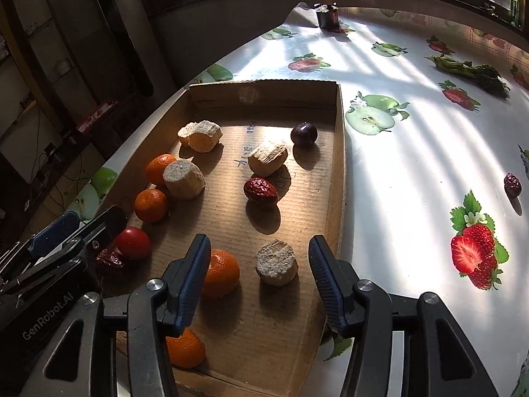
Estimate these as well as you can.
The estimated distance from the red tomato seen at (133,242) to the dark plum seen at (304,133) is 18.2 cm.
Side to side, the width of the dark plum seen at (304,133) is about 2.7 cm.
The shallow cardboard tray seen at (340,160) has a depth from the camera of 17.8 cm.
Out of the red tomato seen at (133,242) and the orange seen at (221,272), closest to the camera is the orange.
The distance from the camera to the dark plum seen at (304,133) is 21.7 cm.
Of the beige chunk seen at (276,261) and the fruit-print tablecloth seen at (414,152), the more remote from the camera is the fruit-print tablecloth.
